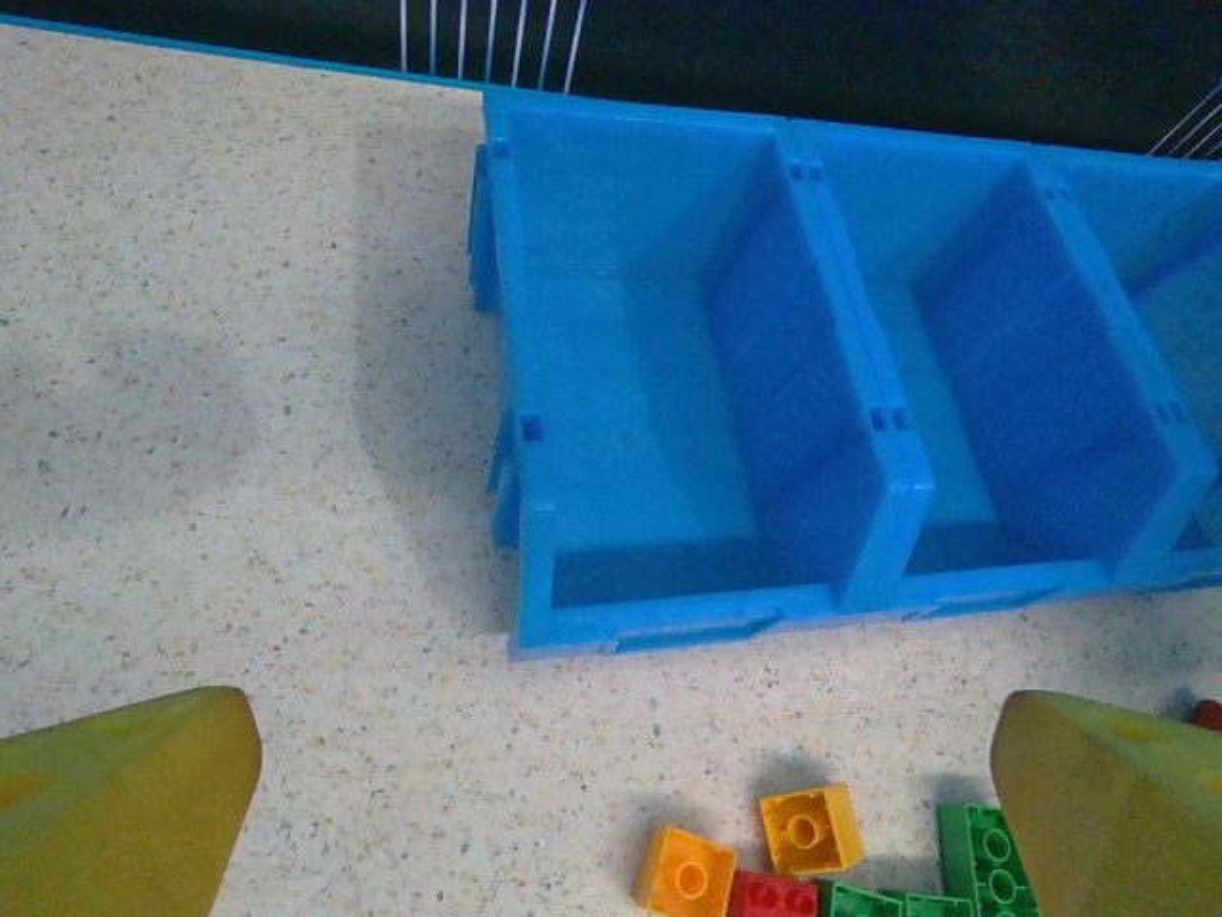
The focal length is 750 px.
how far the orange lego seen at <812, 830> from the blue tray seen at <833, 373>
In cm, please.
approx. 19.8 cm

